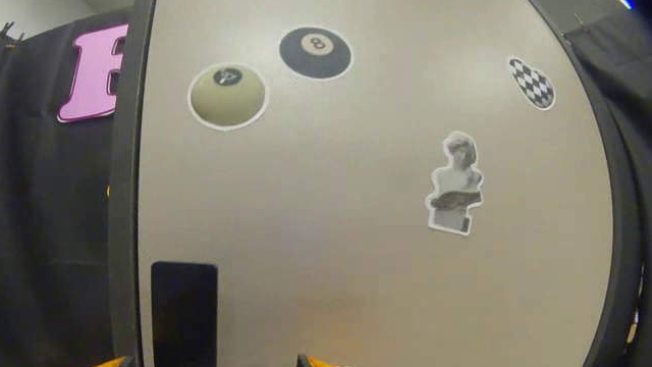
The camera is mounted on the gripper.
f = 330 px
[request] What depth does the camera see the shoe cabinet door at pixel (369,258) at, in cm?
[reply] 17.6 cm.
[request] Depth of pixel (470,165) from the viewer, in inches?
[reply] 7.5 in.
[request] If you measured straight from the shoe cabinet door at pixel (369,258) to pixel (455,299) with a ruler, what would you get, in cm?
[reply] 6.3 cm.
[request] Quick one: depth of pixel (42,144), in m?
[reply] 0.625 m.
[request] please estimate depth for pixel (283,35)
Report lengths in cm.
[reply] 19.6 cm.
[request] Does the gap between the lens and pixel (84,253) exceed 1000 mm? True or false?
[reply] False.
